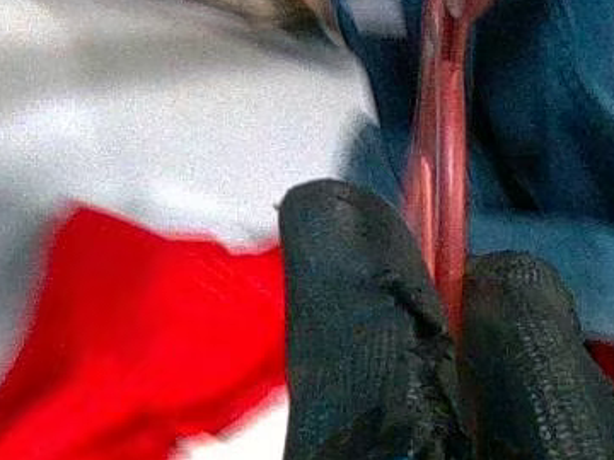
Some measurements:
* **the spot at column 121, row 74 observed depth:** 49 centimeters
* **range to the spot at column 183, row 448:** 25 centimeters
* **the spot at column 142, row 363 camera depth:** 28 centimeters
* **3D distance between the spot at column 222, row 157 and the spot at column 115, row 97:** 9 centimeters
